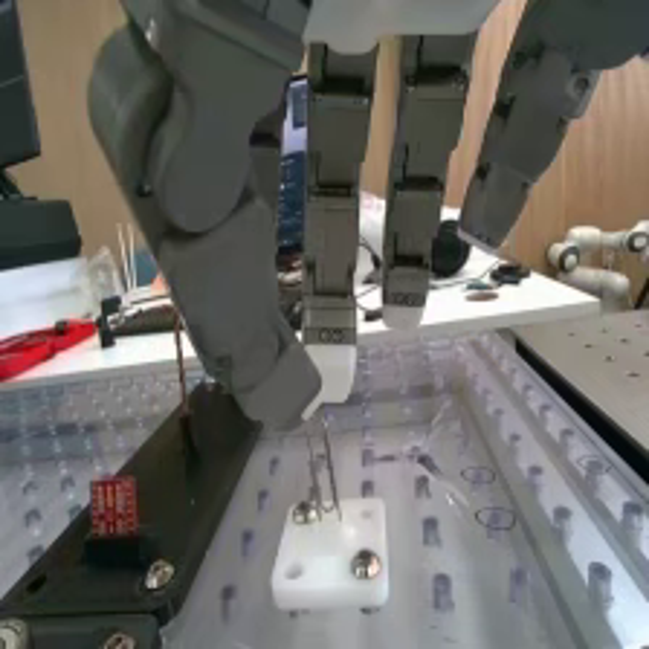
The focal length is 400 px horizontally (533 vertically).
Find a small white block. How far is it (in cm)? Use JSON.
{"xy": [328, 586], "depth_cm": 13.1}
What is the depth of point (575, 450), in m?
0.183
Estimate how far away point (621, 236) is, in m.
2.247
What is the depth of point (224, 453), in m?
0.214
